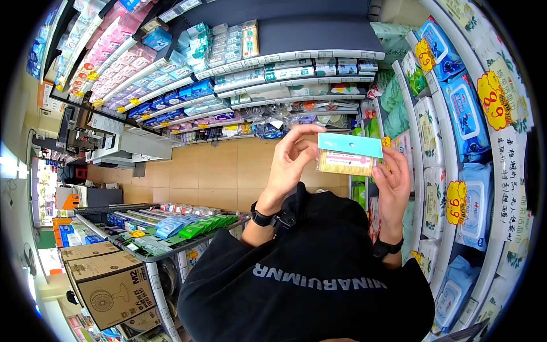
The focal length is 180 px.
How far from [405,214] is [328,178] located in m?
1.07

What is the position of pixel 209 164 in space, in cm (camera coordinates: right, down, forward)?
(-65.1, -5.9, 182.8)

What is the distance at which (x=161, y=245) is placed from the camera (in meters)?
0.58

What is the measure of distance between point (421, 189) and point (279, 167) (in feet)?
1.56

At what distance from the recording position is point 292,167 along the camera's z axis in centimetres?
28.4

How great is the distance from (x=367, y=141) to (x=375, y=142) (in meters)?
0.02

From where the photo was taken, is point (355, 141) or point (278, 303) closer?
point (278, 303)

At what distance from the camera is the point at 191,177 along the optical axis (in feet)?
6.23

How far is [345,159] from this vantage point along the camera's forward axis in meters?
0.29

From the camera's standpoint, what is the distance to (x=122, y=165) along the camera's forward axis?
1.97 m

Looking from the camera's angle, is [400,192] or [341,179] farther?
[341,179]

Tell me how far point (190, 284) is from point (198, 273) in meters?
0.04

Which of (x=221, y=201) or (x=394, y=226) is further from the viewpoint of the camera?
(x=221, y=201)

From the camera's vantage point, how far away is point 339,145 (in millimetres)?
277

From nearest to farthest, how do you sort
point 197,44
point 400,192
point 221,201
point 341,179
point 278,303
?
point 278,303
point 400,192
point 197,44
point 341,179
point 221,201

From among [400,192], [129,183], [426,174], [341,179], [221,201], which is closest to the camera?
[400,192]

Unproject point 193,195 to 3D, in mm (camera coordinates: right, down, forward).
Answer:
(-887, 287, 1879)

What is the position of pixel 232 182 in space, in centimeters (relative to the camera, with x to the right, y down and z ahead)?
(-37.7, 12.4, 174.0)

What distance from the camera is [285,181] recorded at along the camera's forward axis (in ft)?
0.98

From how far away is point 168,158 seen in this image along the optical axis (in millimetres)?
2019

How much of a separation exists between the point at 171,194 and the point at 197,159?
0.59m

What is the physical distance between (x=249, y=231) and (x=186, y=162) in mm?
1843

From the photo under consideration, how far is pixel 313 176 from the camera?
166.7 cm
